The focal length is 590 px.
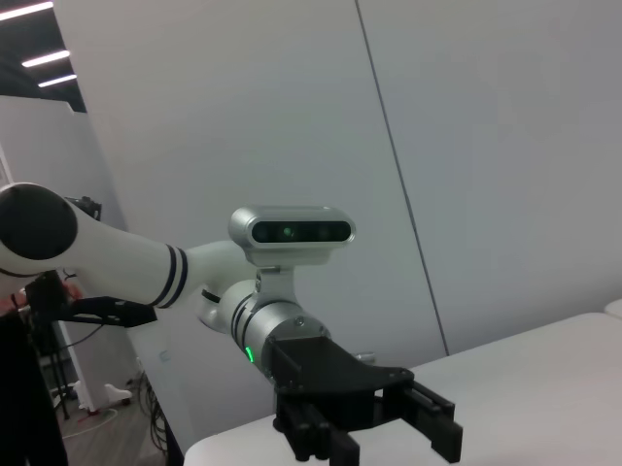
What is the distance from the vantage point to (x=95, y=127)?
30.79 inches

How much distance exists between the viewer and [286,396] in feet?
1.180

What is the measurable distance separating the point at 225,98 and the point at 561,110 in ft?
1.491

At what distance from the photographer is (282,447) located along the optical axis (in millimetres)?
686

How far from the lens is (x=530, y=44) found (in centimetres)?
79.0

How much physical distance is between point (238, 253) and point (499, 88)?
45.6 centimetres

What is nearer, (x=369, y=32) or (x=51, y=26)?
(x=369, y=32)

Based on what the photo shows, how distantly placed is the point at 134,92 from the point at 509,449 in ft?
2.014

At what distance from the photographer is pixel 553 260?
84.9 centimetres

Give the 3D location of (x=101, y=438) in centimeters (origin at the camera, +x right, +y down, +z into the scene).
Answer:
(-97.6, 92.4, 269.3)

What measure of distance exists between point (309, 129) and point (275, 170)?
72 mm

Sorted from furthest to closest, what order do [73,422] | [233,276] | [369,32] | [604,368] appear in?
[73,422], [369,32], [604,368], [233,276]

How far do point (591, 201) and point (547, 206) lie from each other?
0.203 feet

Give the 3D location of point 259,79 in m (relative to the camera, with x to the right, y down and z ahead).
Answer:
(-0.077, -0.207, 0.784)

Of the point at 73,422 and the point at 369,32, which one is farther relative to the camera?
the point at 73,422

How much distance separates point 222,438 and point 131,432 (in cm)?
211.5

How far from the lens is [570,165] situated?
2.704 feet

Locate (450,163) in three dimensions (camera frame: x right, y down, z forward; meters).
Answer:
(0.185, -0.099, 0.816)

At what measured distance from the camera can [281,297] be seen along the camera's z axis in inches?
19.08

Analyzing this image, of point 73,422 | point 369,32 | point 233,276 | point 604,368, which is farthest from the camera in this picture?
point 73,422

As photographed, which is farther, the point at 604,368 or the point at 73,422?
the point at 73,422

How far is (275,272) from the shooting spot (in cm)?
48.0

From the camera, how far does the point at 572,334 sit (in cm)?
76.5
